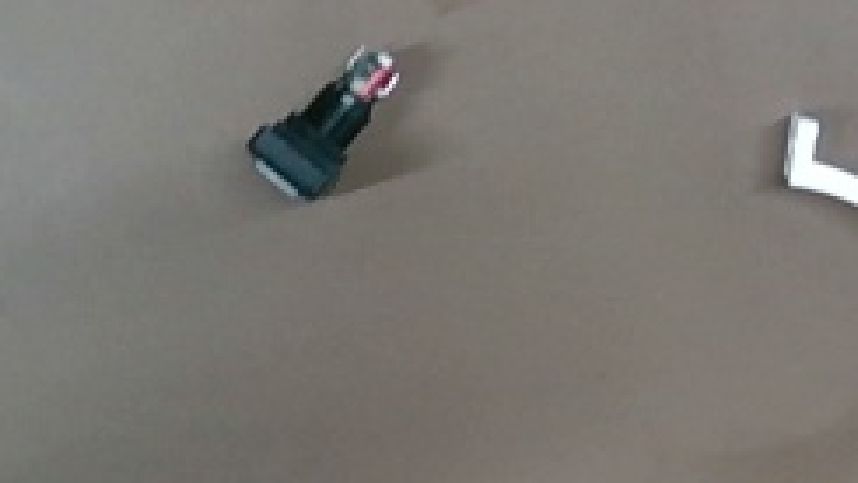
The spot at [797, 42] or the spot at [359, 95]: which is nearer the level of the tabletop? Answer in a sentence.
The spot at [797, 42] is lower.
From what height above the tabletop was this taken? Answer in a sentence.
The camera is at 536 millimetres.
